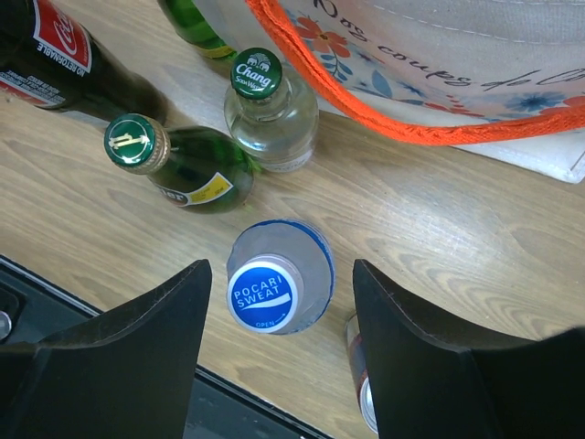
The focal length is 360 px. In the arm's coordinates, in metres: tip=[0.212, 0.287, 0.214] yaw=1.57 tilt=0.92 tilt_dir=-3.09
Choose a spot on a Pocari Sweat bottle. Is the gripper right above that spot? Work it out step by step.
Pocari Sweat bottle: at (281, 269)
Going straight down, the gripper lands at: (280, 268)
Gap right in the picture ≈ 0.001 m
Gap up in the picture ≈ 0.001 m
Picture right, in the arm's axes = (cos(yaw), sin(yaw)) = (cos(1.57), sin(1.57)) = (0.001, 1.000)
Picture up, in the arm's axes = (-sin(yaw), cos(yaw)) = (-1.000, 0.001)
Move = gap right × picture right + gap up × picture up = 0.001 × (0.001, 1.000) + 0.001 × (-1.000, 0.001) = (-0.001, 0.001) m
Target = tip + move = (0.212, 0.287) + (-0.001, 0.001) = (0.211, 0.288) m
Distance to move = √((-0.001)² + 0.001²) = 0.001 m
Lined up (within 0.02 m)? 0.001 < 0.02, so yes
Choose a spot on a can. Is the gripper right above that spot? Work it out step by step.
Can: at (360, 384)
Going straight down, the gripper lands at: (280, 268)
Gap right in the picture ≈ 0.041 m
Gap up in the picture ≈ -0.079 m
Picture right, in the arm's axes = (cos(yaw), sin(yaw)) = (cos(1.57), sin(1.57)) = (0.001, 1.000)
Picture up, in the arm's axes = (-sin(yaw), cos(yaw)) = (-1.000, 0.001)
Move = gap right × picture right + gap up × picture up = 0.041 × (0.001, 1.000) + (-0.079) × (-1.000, 0.001) = (0.079, 0.041) m
Target = tip + move = (0.212, 0.287) + (0.079, 0.041) = (0.291, 0.328) m
Distance to move = √(0.079² + 0.041²) = 0.089 m
Lined up (within 0.02 m)? 0.089 ≥ 0.02, so no
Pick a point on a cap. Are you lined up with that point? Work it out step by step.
Cap: at (257, 70)
Going straight down, the gripper lands at: (280, 268)
Gap right in the picture ≈ -0.014 m
Gap up in the picture ≈ 0.098 m
Picture right, in the arm's axes = (cos(yaw), sin(yaw)) = (cos(1.57), sin(1.57)) = (0.001, 1.000)
Picture up, in the arm's axes = (-sin(yaw), cos(yaw)) = (-1.000, 0.001)
Move = gap right × picture right + gap up × picture up = -0.014 × (0.001, 1.000) + 0.098 × (-1.000, 0.001) = (-0.098, -0.014) m
Target = tip + move = (0.212, 0.287) + (-0.098, -0.014) = (0.114, 0.273) m
Distance to move = √((-0.098)² + (-0.014)²) = 0.099 m
Lined up (within 0.02 m)? 0.099 ≥ 0.02, so no
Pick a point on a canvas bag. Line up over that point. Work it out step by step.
Canvas bag: at (452, 63)
Going straight down, the gripper lands at: (280, 268)
Gap right in the picture ≈ 0.078 m
Gap up in the picture ≈ 0.092 m
Picture right, in the arm's axes = (cos(yaw), sin(yaw)) = (cos(1.57), sin(1.57)) = (0.001, 1.000)
Picture up, in the arm's axes = (-sin(yaw), cos(yaw)) = (-1.000, 0.001)
Move = gap right × picture right + gap up × picture up = 0.078 × (0.001, 1.000) + 0.092 × (-1.000, 0.001) = (-0.092, 0.078) m
Target = tip + move = (0.212, 0.287) + (-0.092, 0.078) = (0.120, 0.365) m
Distance to move = √((-0.092)² + 0.078²) = 0.121 m
Lined up already (within 0.02 m)? 0.121 ≥ 0.02, so no
